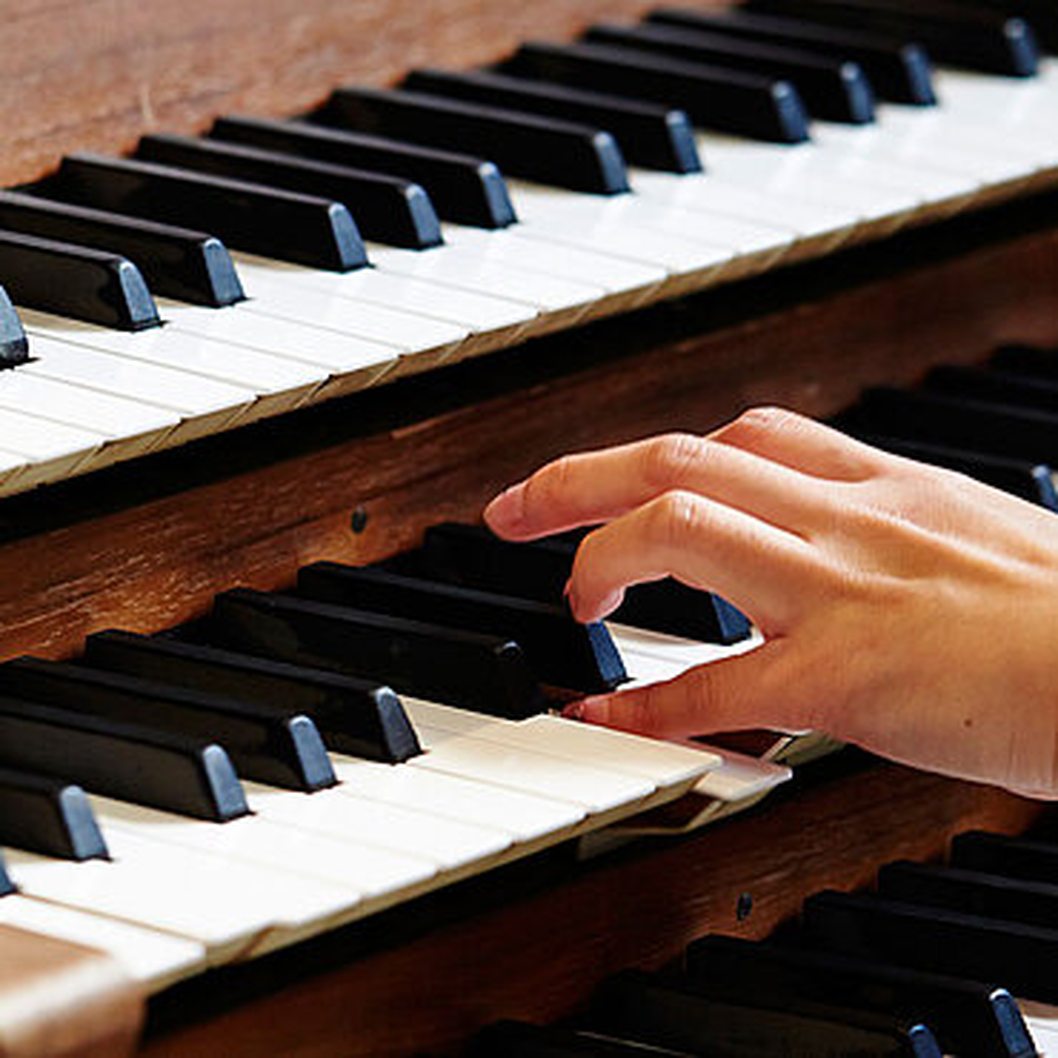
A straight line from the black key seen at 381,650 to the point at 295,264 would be 11.8 centimeters long.
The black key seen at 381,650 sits 87.2 centimeters from the camera.
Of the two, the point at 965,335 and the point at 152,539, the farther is the point at 965,335.
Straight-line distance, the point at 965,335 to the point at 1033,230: 4.3 centimeters.
